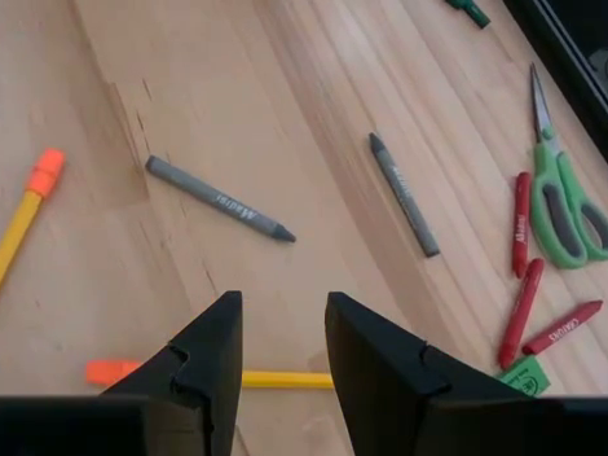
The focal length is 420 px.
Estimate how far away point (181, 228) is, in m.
0.216
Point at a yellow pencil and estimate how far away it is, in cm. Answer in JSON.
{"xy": [49, 166], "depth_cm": 19.7}
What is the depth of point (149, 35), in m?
0.251
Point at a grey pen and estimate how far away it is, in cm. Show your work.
Pixel: (162, 169)
Edges: (148, 162), (294, 240)
Size in the image = √((294 − 148)² + (240 − 162)²) = 166 px
Physical size ≈ 8.8 cm
Distance = focal length × physical size ÷ size in the image = 420 × 8.8 ÷ 166 = 22.3 cm
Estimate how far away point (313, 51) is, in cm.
29.1
